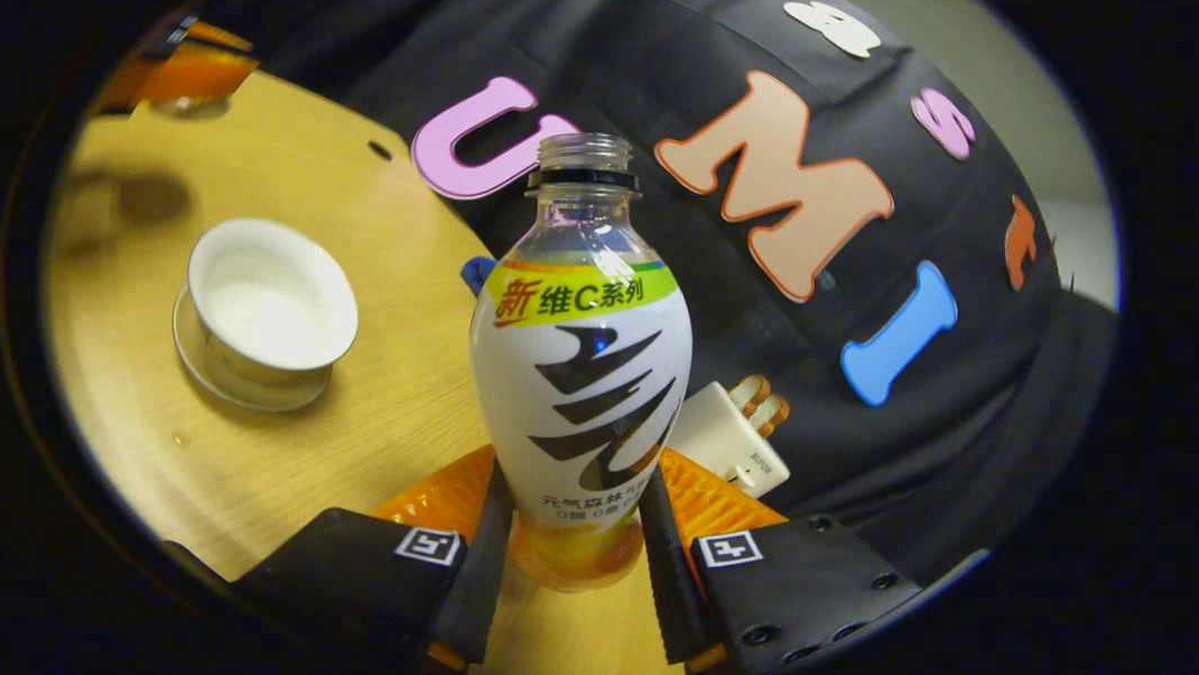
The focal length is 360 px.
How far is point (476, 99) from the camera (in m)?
0.682
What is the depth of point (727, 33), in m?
0.545
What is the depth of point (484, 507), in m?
0.087
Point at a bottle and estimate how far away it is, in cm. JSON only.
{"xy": [581, 335], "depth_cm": 7.6}
